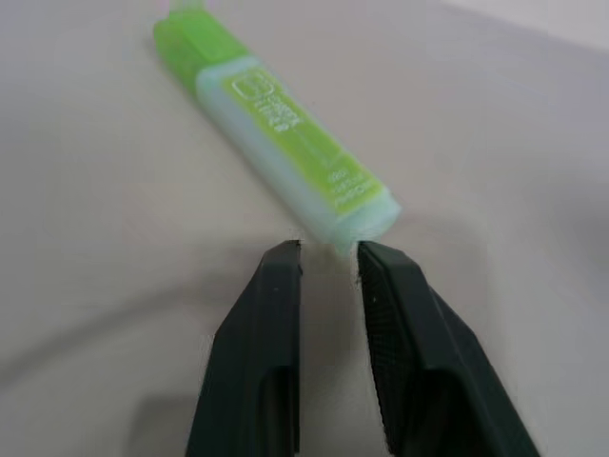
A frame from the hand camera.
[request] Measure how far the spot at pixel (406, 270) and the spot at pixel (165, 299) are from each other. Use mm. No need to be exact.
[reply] ~59 millimetres
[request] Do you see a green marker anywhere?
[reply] yes
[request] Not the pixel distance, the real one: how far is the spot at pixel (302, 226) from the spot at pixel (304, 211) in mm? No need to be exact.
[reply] ~8 millimetres
